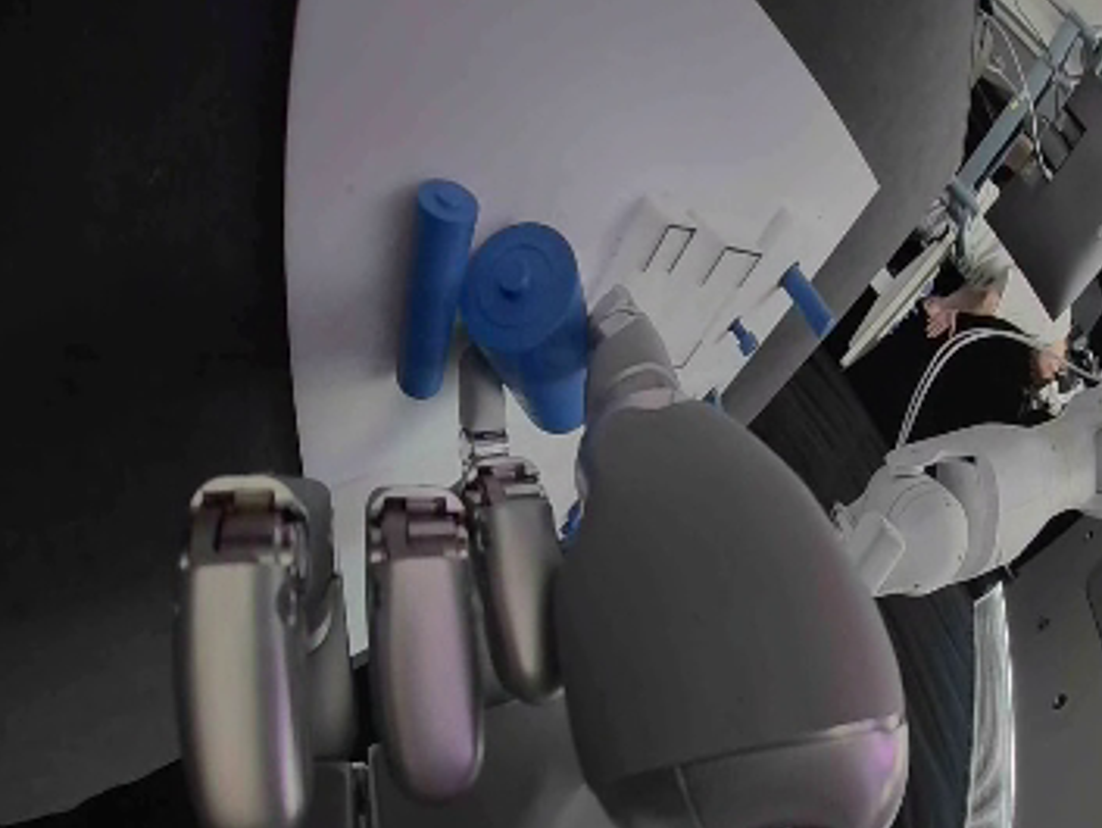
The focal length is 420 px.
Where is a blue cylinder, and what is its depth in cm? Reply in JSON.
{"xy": [444, 210], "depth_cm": 8.0}
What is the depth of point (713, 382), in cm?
35.2
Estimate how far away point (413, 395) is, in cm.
11.3
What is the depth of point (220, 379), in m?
0.085
